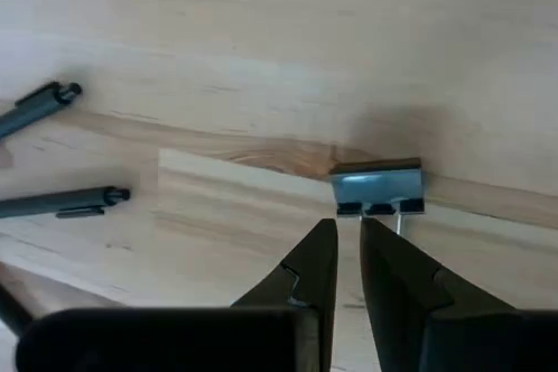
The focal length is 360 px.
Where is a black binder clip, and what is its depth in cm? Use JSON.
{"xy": [378, 188], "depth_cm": 13.2}
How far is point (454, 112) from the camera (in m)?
0.132
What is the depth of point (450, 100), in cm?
13.2
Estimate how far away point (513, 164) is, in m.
0.130
